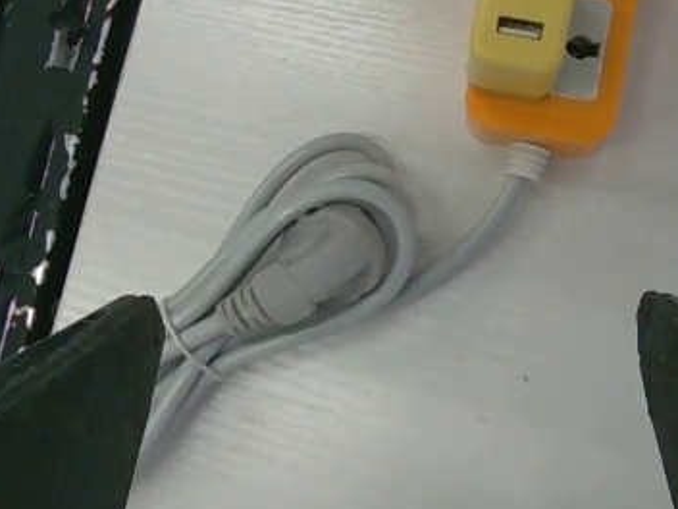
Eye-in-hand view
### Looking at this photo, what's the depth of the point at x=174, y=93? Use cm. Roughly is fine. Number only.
31

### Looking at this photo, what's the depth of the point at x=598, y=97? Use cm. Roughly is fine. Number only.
26

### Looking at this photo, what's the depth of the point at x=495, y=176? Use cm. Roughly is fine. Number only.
29

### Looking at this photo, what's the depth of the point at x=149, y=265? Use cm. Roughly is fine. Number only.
31

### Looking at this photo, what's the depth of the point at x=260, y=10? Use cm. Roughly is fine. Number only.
31

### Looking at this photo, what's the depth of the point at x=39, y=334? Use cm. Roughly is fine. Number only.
32

